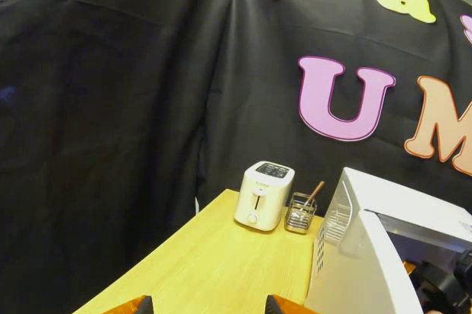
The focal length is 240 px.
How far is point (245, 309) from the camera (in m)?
0.385
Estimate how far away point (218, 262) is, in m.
0.502
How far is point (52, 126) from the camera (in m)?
0.379
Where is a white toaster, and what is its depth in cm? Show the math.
Pixel: (268, 177)
Edge pixels: (240, 189), (285, 201)
Size in pixels = √((285 - 240)² + (201 - 189)²) = 47 px
Actual size ≈ 12.5 cm
Distance from the camera = focal length · actual size / size in pixels = 240 · 12.5 / 47 = 63.8 cm
